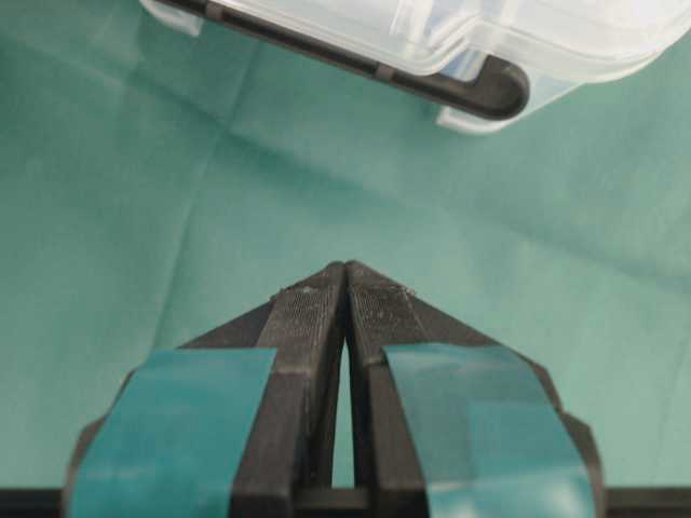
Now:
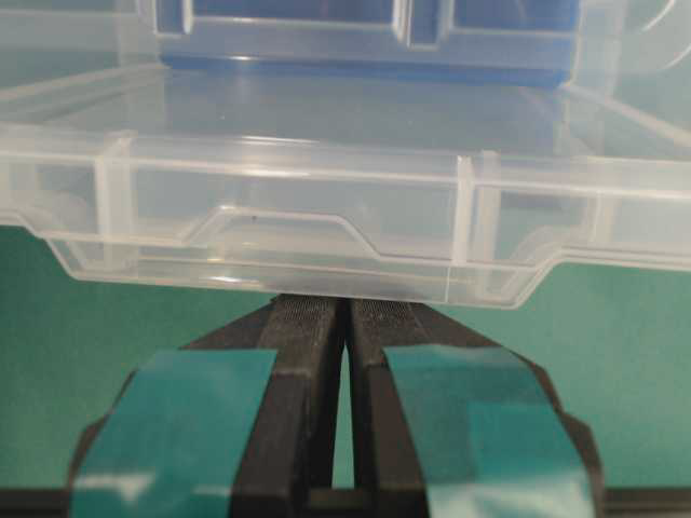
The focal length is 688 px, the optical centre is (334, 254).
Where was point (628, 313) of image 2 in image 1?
[499, 303]
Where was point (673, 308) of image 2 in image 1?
[537, 308]
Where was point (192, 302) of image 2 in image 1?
[116, 192]
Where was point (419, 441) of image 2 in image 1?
on the gripper
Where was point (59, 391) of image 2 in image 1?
out of view
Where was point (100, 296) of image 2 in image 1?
[29, 163]
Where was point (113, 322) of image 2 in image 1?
[32, 192]
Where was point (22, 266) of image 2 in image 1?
out of view
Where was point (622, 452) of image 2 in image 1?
hidden
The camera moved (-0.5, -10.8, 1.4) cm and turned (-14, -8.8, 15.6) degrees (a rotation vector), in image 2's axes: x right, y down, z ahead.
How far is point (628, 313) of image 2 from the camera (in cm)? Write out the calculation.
Match in image 1: (499, 303)
Lens distortion: small
Without the rotation = (499, 303) rotated by (14, 8.8, -15.6) degrees = (604, 68)
Parallax in y = 68 - 313 = -245 px
Pixels from centre = 68 - 254 = -186 px
Depth = (focal length · move down - pixels from centre · move ahead) / parallax = (688 · (-10.8) - (-186) · 1.4) / (-245) = (-7430.4 - (-260.4)) / (-245) = -7170 / (-245) = 29.3 cm
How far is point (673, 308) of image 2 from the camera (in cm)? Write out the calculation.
Match in image 1: (537, 308)
Lens distortion: small
Without the rotation = (537, 308) rotated by (14, 8.8, -15.6) degrees = (647, 61)
Parallax in y = 61 - 308 = -247 px
Pixels from centre = 61 - 254 = -193 px
Depth = (focal length · move down - pixels from centre · move ahead) / parallax = (688 · (-10.8) - (-193) · 1.4) / (-247) = (-7430.4 - (-270.2)) / (-247) = -7160.2 / (-247) = 29.0 cm
